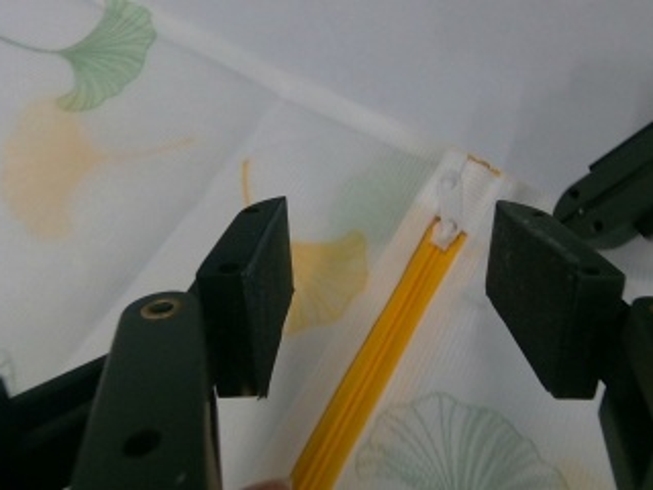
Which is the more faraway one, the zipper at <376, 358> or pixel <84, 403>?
zipper at <376, 358>
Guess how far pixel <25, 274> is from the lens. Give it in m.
0.131
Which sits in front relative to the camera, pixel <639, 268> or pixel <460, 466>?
pixel <460, 466>
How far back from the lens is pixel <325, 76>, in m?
0.168
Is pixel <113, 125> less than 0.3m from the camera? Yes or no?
yes
